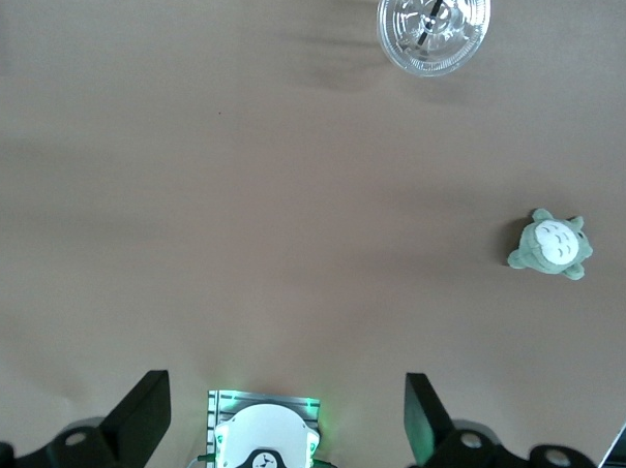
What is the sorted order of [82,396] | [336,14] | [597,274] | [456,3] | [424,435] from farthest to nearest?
[82,396] → [597,274] → [336,14] → [456,3] → [424,435]

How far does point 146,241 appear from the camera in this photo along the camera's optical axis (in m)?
0.576

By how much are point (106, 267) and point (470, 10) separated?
562 mm

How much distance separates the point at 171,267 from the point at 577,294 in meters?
0.624

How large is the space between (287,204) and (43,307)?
412 mm

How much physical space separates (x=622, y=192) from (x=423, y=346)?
1.196 feet

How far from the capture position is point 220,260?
58.7cm

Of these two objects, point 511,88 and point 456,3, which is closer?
point 456,3

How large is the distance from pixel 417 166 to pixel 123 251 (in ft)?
1.423

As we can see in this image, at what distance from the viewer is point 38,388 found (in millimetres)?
671

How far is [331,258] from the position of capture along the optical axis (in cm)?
58.7

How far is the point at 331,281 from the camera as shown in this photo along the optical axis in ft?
1.972

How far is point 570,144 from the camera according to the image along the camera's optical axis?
1.737 ft

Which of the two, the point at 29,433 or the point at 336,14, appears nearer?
the point at 336,14

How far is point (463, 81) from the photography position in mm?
501

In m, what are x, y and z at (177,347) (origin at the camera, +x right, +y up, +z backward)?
(-0.218, -0.183, -0.644)

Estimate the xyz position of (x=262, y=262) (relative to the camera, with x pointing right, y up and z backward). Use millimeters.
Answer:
(-74, -43, -589)

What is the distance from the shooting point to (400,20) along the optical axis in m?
0.358

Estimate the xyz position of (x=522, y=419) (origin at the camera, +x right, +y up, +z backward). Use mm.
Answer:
(375, -334, -704)

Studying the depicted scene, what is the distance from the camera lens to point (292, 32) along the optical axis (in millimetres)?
479

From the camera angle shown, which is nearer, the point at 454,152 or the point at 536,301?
the point at 454,152

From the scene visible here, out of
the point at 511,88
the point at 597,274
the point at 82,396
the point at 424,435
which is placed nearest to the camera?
the point at 424,435

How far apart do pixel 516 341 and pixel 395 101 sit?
0.434 meters
